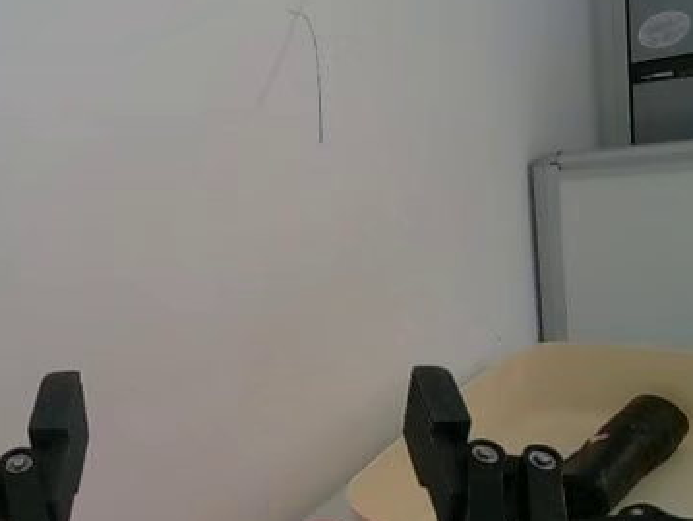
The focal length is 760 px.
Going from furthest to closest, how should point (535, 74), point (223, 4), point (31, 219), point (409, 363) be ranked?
point (535, 74), point (409, 363), point (223, 4), point (31, 219)

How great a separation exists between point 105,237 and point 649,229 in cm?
76.0

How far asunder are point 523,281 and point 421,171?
1.052 feet

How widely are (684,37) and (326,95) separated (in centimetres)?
86.2

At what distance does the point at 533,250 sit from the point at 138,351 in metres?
0.721

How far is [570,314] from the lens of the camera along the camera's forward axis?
108.8 cm

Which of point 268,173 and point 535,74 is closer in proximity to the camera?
point 268,173

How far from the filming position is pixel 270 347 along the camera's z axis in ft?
2.006

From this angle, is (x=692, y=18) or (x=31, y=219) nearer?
(x=31, y=219)

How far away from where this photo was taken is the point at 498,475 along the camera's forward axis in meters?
0.155

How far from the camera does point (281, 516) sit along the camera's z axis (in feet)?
2.043

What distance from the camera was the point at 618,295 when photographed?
1.051 meters

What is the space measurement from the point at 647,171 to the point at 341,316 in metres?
0.509

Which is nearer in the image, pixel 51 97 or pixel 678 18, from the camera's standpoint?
pixel 51 97

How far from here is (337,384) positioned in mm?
698

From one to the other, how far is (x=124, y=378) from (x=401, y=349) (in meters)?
0.372

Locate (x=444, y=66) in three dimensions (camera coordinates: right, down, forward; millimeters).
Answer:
(101, -206, 858)

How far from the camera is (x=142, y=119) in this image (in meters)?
0.496

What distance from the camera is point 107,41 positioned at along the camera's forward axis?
47.2 centimetres

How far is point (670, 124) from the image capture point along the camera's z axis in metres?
1.335

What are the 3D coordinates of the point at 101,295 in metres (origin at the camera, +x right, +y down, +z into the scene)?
(-0.155, 0.022, 0.466)

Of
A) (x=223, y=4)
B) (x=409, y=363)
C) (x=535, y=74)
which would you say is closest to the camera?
(x=223, y=4)

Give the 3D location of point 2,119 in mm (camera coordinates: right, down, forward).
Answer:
(-192, -80, 410)
